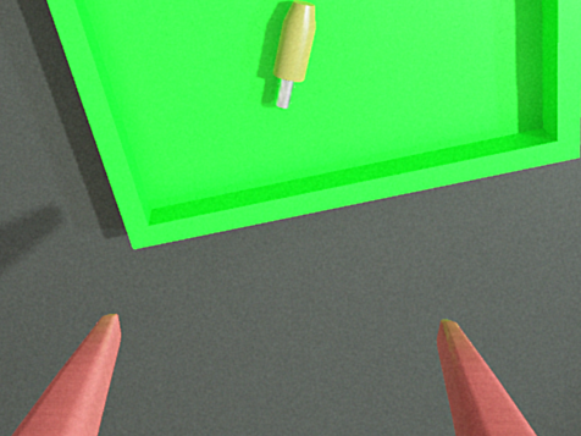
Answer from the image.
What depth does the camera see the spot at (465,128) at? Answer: That's 267mm.
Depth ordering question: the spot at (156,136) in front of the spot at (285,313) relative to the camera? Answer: Yes.
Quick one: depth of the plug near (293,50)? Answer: It's roughly 238mm from the lens.
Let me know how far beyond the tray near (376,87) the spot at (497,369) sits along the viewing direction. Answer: Approximately 68mm.
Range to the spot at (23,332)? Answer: Close to 296mm.
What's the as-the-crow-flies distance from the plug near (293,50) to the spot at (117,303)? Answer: Roughly 126mm.
